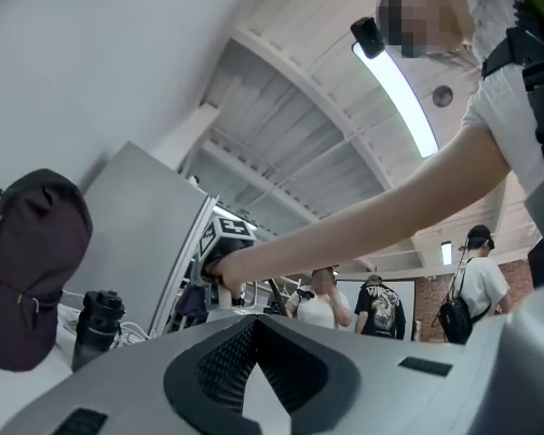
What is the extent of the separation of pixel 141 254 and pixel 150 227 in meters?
0.124

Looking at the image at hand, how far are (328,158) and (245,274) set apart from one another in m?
2.226

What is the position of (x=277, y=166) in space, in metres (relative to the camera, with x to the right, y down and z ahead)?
(0.096, -0.780, 2.464)

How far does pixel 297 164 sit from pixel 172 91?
1814mm

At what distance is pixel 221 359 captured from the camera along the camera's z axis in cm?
5.9

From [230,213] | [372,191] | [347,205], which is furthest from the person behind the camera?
[230,213]

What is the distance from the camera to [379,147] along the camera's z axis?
1732mm

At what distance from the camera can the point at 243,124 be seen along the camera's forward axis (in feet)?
6.399

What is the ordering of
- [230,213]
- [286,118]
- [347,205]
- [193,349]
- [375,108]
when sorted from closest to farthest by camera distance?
[193,349] → [375,108] → [286,118] → [347,205] → [230,213]

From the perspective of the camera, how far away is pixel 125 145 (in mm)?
557

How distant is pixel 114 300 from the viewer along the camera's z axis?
0.670 feet

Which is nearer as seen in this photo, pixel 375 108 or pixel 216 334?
pixel 216 334

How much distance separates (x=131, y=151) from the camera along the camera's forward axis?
57.4 centimetres

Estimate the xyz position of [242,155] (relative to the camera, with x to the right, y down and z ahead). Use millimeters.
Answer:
(-445, -956, 2420)

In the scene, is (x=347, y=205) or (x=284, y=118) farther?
(x=347, y=205)

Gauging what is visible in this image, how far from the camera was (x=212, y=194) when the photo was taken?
354.9 centimetres

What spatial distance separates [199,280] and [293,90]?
192.1 cm

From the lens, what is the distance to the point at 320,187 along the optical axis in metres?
2.613

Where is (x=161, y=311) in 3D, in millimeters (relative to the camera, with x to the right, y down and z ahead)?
(-478, 404, 543)

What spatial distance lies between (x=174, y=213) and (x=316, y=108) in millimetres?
1749

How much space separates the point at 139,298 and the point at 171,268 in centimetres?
19.1

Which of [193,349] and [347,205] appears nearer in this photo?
[193,349]

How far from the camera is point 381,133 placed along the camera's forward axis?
5.184 ft
